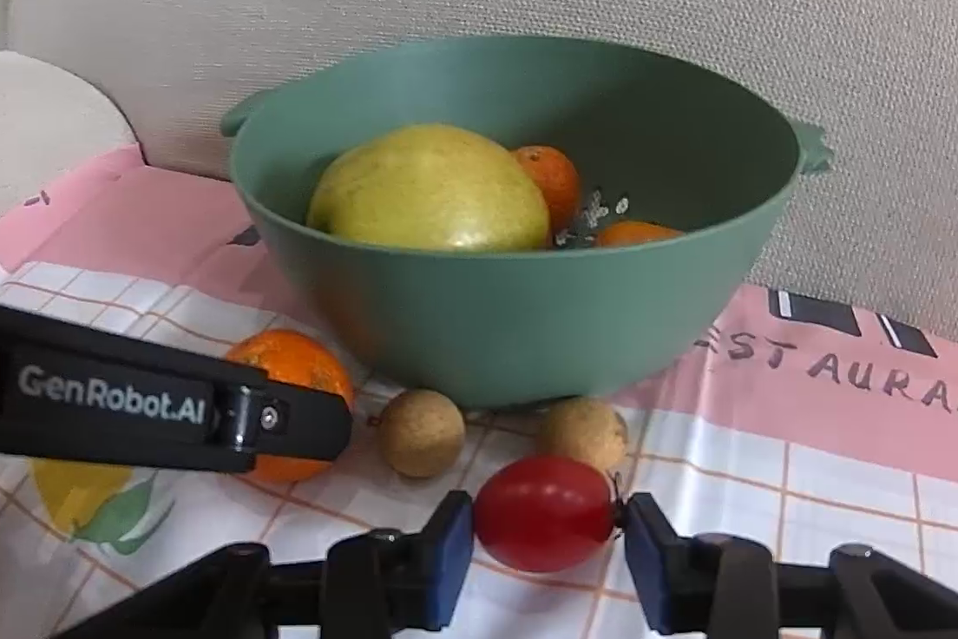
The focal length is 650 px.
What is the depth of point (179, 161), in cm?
38.2
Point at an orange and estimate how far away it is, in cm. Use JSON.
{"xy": [301, 361], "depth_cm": 17.3}
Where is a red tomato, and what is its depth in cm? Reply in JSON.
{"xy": [544, 513], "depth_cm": 13.4}
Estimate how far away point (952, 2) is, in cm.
23.2
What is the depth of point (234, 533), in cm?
16.8
